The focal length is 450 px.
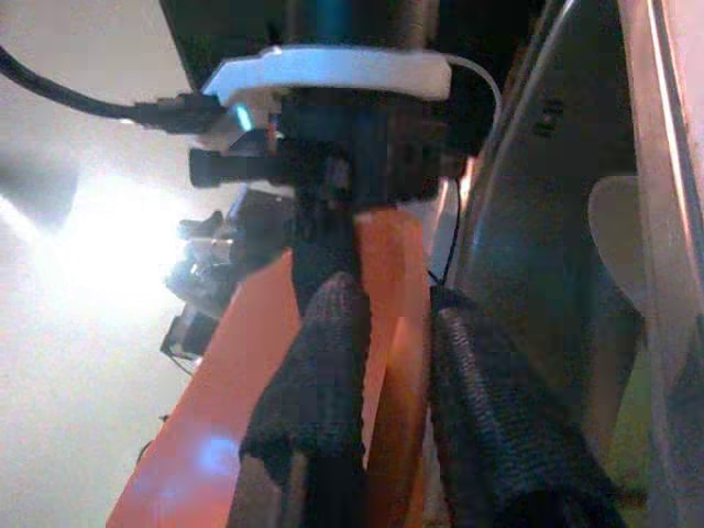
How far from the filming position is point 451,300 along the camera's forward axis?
3.33 inches

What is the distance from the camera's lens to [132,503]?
0.22 meters

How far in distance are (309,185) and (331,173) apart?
1.2 centimetres

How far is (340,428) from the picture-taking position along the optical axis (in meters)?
0.06

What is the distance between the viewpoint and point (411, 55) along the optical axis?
121 mm

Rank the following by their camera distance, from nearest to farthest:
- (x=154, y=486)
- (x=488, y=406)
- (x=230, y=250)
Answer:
(x=488, y=406) → (x=154, y=486) → (x=230, y=250)

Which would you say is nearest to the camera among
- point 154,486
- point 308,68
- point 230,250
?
point 308,68

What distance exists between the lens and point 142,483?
8.85 inches

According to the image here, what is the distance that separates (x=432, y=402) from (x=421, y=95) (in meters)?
0.09

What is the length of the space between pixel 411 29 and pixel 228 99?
6.1 centimetres

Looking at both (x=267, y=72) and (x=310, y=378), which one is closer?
(x=310, y=378)

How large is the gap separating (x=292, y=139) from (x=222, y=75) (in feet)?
0.11

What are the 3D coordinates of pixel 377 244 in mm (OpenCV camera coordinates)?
(7, -6, 139)

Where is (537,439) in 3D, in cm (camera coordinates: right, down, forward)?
(2.4, 2.3, 5.8)

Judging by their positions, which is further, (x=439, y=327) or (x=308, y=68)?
(x=308, y=68)

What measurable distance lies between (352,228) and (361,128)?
33mm

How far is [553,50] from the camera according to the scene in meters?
0.39

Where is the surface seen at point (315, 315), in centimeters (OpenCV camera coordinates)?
(-0.7, 0.9, 8.0)

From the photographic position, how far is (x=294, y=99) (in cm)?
13.3

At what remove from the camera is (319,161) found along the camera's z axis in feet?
0.45

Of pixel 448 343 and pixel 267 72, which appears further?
pixel 267 72

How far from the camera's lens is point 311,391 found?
2.50 inches

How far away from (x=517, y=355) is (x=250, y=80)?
110 millimetres
